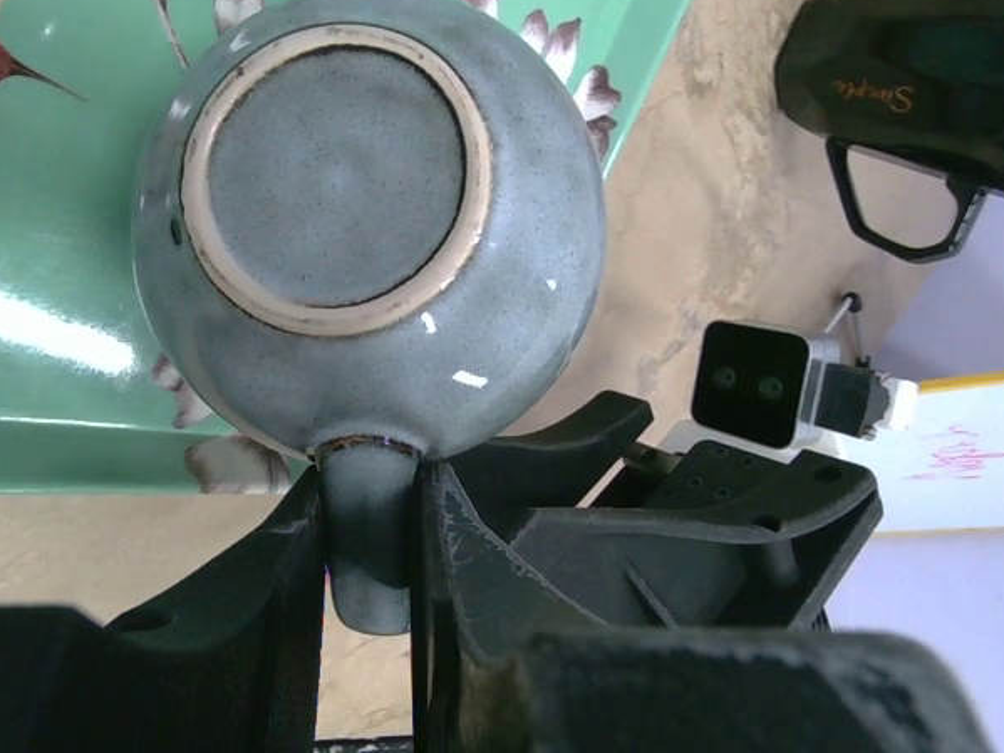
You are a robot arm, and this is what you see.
The estimated width of the blue-grey glazed mug is 7.8 cm.
The blue-grey glazed mug has a depth from the camera of 11.1 cm.
